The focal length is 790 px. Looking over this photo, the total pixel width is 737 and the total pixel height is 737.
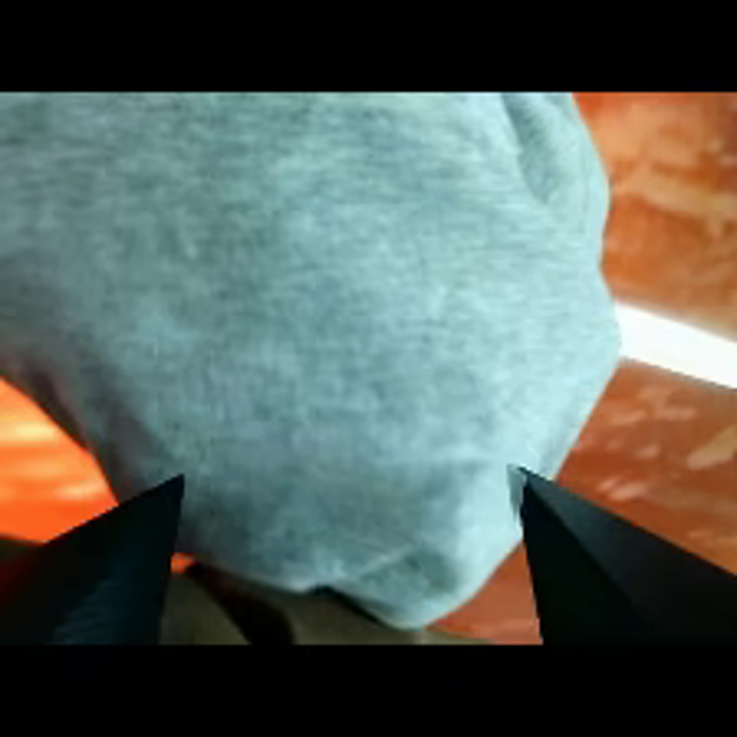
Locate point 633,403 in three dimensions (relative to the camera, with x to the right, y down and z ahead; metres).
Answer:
(0.121, 0.009, 0.329)

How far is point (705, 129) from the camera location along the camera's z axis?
315 mm

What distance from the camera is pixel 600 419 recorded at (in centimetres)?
32.0

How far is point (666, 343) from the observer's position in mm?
331

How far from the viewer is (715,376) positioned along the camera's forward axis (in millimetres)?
352

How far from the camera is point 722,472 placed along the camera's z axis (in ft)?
1.209

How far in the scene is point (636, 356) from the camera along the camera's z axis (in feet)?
1.059

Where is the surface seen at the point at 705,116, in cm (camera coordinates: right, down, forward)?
(14.4, -10.5, 31.4)

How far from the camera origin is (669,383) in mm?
338

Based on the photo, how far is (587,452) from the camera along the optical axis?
1.053 ft

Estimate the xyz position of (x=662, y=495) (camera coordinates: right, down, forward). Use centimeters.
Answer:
(14.2, 5.1, 35.1)

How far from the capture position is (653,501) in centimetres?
34.8
